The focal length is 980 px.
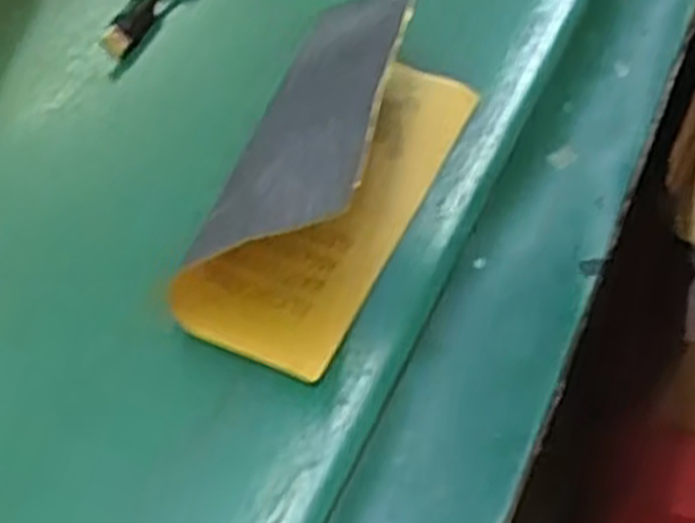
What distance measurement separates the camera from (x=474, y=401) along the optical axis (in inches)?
13.73

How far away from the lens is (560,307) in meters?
0.38

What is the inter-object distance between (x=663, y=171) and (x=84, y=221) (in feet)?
1.19

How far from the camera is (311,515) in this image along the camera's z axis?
0.32 m

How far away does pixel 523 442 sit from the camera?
0.34 metres

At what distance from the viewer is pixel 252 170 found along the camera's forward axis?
1.222 ft

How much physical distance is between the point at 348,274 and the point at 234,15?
0.21m

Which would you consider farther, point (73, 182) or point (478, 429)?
point (73, 182)

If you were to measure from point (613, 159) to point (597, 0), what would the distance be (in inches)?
4.31

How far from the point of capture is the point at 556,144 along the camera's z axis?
1.407 ft

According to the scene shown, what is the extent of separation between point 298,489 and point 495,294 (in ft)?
0.36

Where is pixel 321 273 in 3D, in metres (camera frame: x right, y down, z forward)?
(-0.011, 0.005, 0.387)

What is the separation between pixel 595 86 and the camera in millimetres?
455

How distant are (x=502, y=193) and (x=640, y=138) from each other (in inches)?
2.89

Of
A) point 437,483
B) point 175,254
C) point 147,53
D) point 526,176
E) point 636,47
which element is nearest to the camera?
point 437,483

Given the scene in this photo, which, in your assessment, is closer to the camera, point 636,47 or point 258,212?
point 258,212

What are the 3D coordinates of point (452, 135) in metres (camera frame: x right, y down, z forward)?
(0.049, -0.059, 0.457)

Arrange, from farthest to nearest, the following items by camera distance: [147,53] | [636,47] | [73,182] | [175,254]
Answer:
[175,254]
[73,182]
[147,53]
[636,47]

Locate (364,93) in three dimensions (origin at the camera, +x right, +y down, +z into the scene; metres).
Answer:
(0.007, -0.066, 0.378)

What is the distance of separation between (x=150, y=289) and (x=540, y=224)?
328mm

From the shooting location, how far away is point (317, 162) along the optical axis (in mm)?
349

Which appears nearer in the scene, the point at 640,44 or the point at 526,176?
the point at 526,176

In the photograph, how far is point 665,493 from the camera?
0.82 meters
